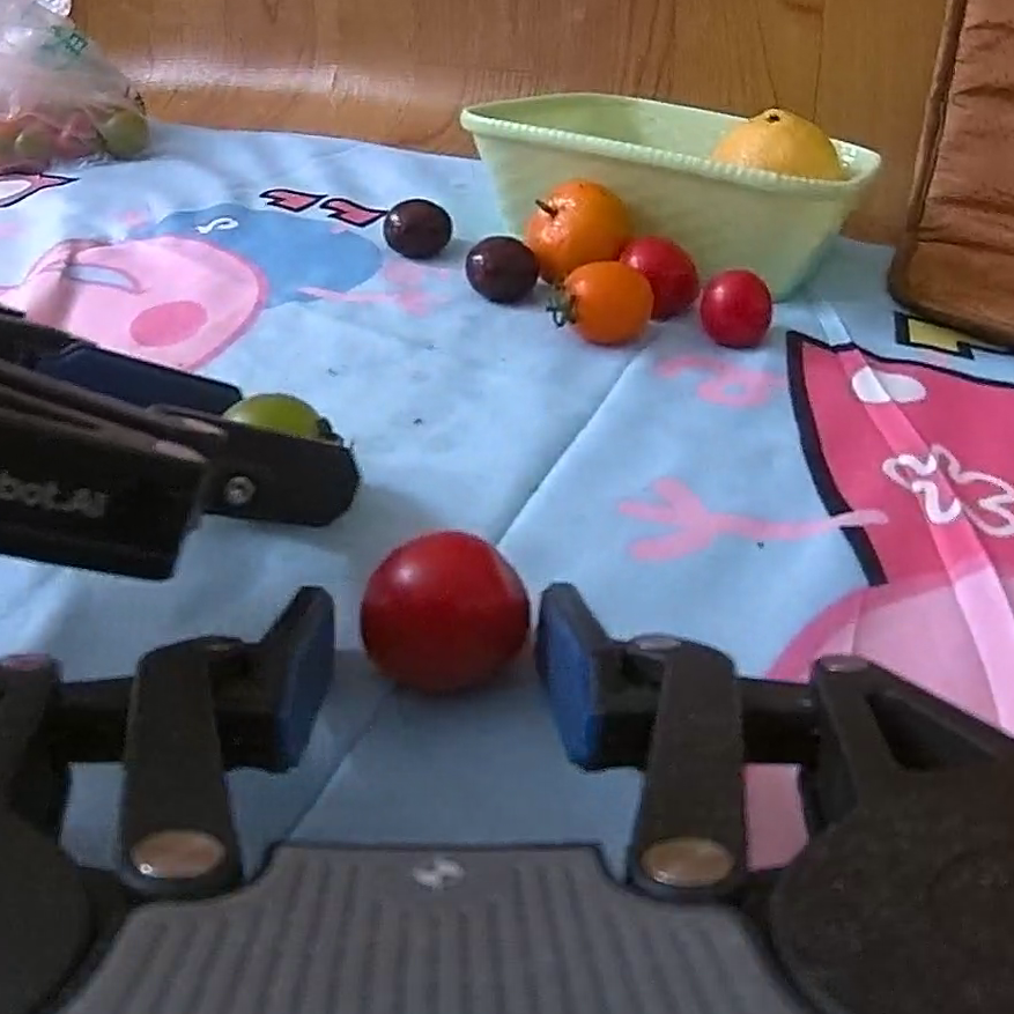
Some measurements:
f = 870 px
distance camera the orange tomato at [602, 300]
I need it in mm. It's 269 millimeters away.
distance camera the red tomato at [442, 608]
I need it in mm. It's 127 millimeters away.
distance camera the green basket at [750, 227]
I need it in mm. It's 299 millimeters away.
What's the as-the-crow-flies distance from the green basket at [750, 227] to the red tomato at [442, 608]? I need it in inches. 9.0 inches or so.
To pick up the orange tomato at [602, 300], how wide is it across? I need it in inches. Best guess: 1.2 inches.
